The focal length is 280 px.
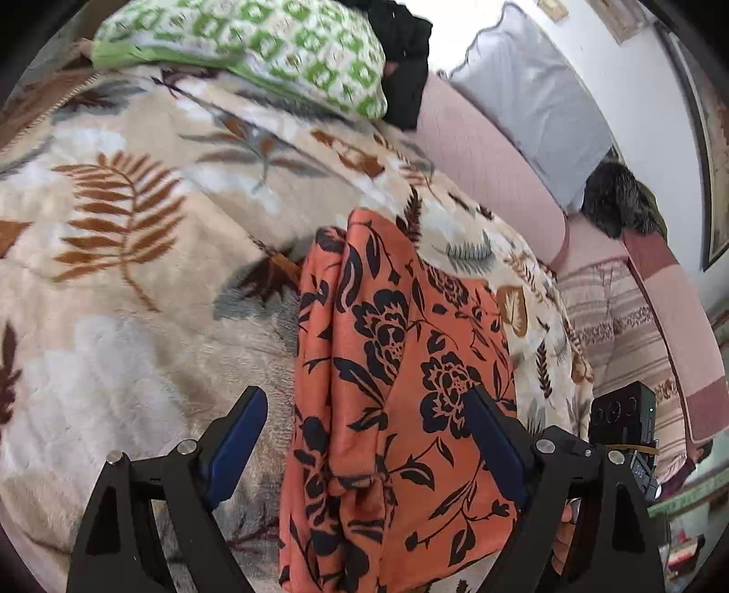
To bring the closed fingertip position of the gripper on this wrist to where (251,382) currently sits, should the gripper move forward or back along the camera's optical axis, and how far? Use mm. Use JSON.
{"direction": "forward", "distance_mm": 21}

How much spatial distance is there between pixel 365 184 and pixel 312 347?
0.857 ft

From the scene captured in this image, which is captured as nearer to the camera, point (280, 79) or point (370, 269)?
point (370, 269)

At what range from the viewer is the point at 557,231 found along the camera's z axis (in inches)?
27.33

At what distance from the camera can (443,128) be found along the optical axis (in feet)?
1.57

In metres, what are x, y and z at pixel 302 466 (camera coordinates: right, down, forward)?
(-0.031, 0.077, 0.125)

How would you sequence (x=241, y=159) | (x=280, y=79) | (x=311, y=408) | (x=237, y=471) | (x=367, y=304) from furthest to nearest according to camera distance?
(x=280, y=79) → (x=241, y=159) → (x=367, y=304) → (x=311, y=408) → (x=237, y=471)

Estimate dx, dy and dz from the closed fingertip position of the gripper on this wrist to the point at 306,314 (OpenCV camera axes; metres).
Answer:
(-0.035, -0.034, 0.040)

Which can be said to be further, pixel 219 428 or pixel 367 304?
pixel 367 304

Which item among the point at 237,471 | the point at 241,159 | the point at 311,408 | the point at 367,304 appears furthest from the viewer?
the point at 241,159

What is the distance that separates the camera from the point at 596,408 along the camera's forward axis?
0.782 feet

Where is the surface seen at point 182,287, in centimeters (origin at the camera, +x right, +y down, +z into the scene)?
(-11.3, -1.7, 14.9)

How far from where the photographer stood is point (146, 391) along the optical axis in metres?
0.10

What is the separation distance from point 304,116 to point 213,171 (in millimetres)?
229

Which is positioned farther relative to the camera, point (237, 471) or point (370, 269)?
point (370, 269)

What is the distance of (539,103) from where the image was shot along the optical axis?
48.1 centimetres

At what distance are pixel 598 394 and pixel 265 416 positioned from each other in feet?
2.91

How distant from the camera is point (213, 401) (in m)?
0.13

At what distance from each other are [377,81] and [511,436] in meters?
0.46

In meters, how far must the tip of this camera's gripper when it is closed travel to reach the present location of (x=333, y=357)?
0.03

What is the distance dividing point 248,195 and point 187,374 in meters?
0.17

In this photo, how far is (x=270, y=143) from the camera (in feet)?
0.90

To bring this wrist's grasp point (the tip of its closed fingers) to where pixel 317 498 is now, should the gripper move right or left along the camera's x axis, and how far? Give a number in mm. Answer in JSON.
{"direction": "left", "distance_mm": 22}

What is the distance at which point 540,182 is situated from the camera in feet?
2.09

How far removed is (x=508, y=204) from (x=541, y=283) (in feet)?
0.81

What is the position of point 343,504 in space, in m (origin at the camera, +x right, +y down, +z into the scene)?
(-0.010, 0.092, 0.113)

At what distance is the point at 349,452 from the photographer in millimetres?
127
